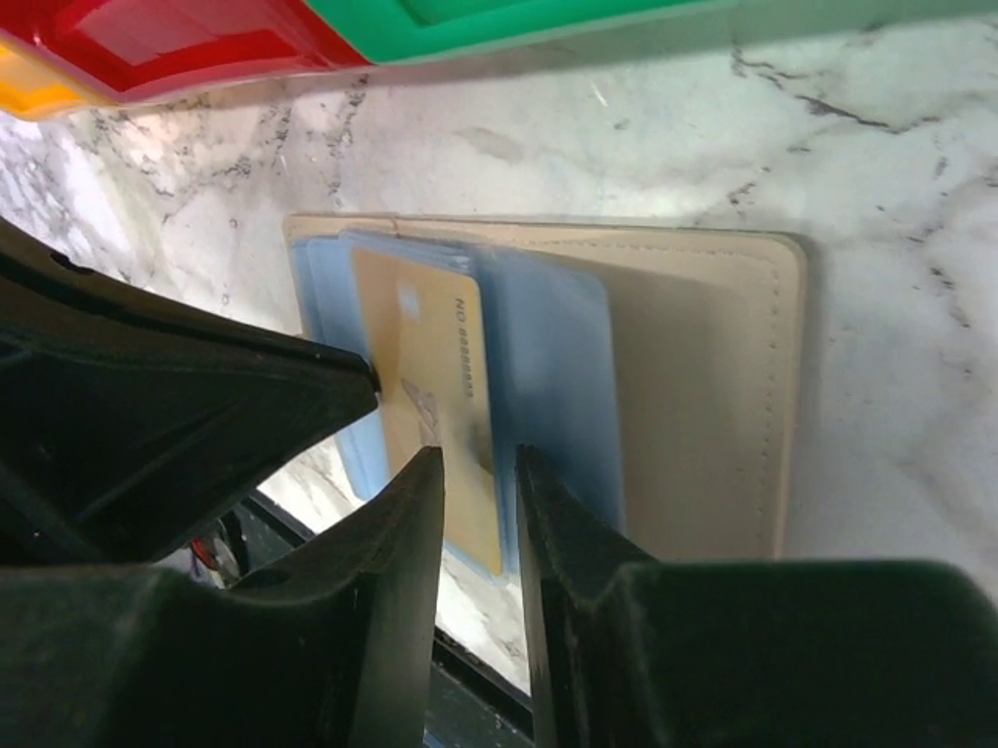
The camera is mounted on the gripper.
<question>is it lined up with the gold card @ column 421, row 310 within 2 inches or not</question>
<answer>yep</answer>
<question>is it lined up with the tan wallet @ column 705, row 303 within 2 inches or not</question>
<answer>nope</answer>
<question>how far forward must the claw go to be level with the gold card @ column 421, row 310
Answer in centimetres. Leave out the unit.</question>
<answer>3.1</answer>
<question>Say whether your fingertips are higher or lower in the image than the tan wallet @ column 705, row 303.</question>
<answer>lower</answer>
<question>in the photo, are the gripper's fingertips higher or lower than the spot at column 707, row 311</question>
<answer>lower</answer>
